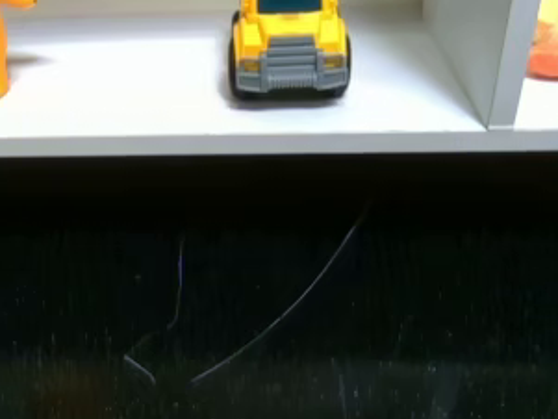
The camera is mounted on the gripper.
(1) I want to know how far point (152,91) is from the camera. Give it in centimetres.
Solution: I'd say 33.6 cm.
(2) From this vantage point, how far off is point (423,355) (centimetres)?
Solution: About 29.8 cm.
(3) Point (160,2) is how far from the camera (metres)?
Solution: It's roughly 0.461 m from the lens.
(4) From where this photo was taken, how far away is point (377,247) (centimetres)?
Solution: Depth: 36.8 cm.
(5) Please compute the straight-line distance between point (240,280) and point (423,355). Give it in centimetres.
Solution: I'd say 10.7 cm.
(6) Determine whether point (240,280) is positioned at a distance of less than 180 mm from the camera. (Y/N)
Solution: N
